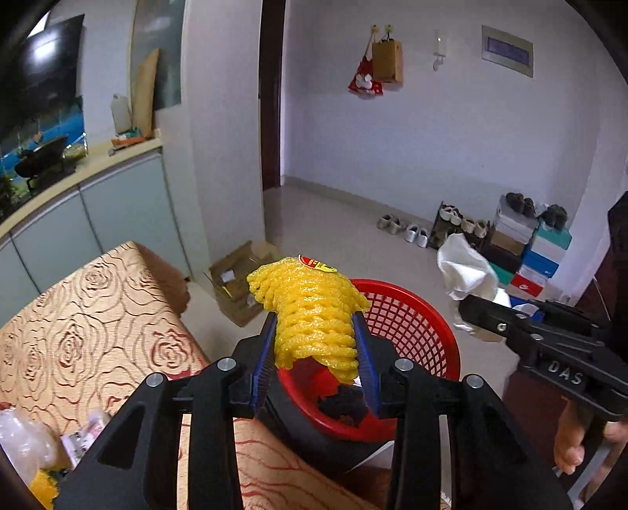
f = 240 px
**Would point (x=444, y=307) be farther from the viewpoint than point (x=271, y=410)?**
yes

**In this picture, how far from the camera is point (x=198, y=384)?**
6.4 centimeters

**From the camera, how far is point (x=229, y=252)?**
102.4 centimeters

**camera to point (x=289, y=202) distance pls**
204.0 centimeters

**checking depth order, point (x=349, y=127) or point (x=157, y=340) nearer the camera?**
point (x=157, y=340)

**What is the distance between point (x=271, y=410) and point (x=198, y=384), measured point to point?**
33.4 centimeters

